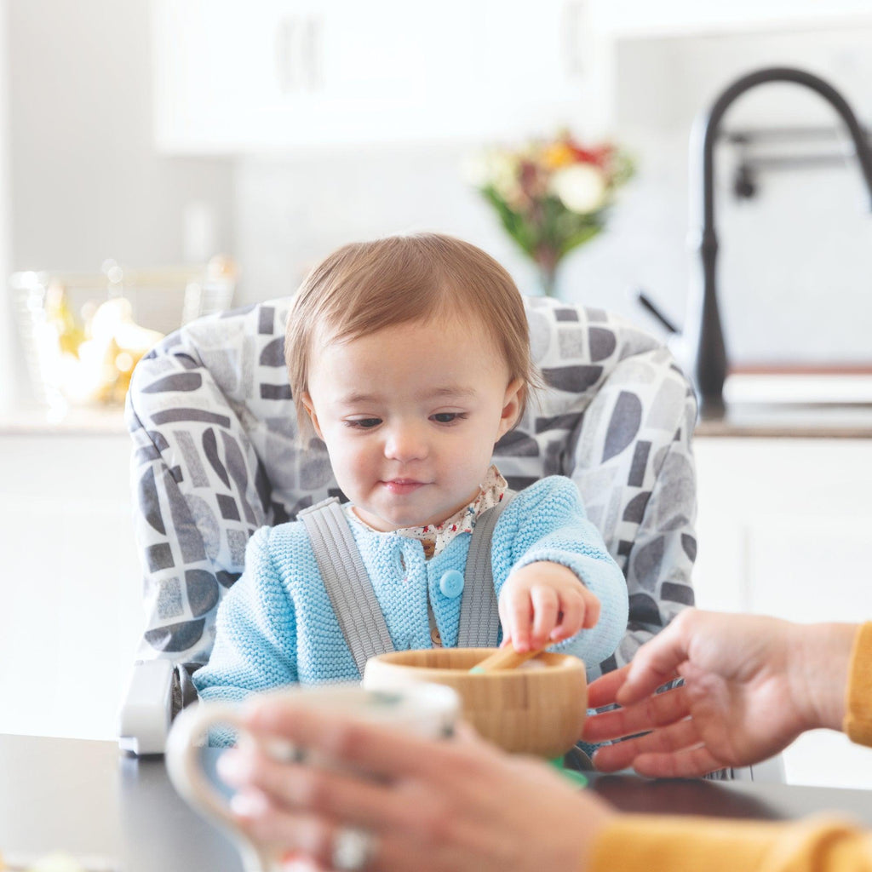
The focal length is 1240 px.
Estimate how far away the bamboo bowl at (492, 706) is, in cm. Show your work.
Edges: (362, 680), (587, 711)
Physical size ≈ 13.4 cm
Size in pixels = √((587 − 362)² + (711 − 680)²) = 227 px
Depth = focal length × physical size ÷ size in pixels = 1240 × 13.4 ÷ 227 = 73.2 cm
